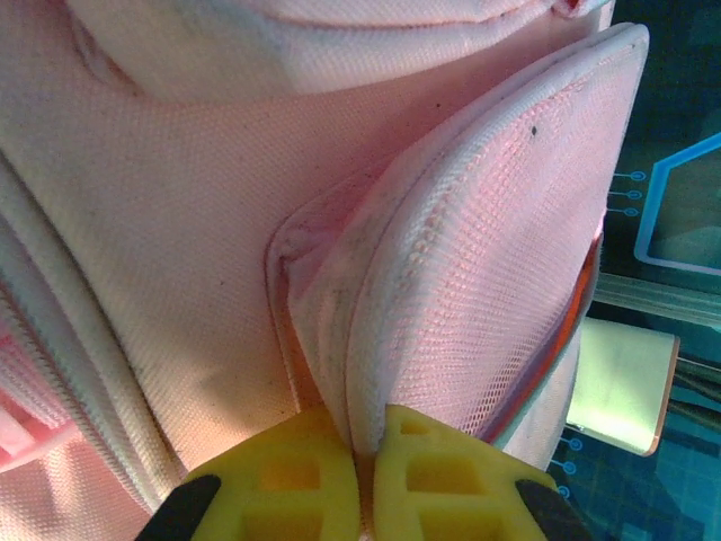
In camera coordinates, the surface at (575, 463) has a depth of 66.2 centimeters.
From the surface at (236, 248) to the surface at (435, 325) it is 4.3 centimeters.
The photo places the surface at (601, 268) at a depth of 75.6 centimeters.
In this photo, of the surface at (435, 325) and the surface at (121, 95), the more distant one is the surface at (435, 325).
